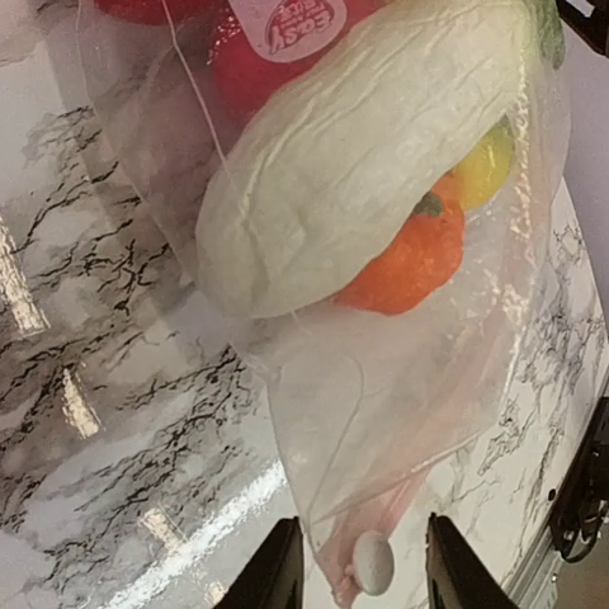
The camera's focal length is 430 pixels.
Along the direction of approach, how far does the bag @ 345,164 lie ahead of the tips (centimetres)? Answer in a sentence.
The bag @ 345,164 lies ahead of the gripper tips, along the gripper axis, by 4.4 cm.

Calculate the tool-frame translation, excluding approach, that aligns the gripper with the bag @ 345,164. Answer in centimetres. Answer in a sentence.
To center the bag @ 345,164 on the tool axis, the gripper moves 0.5 cm left and 7.9 cm up.

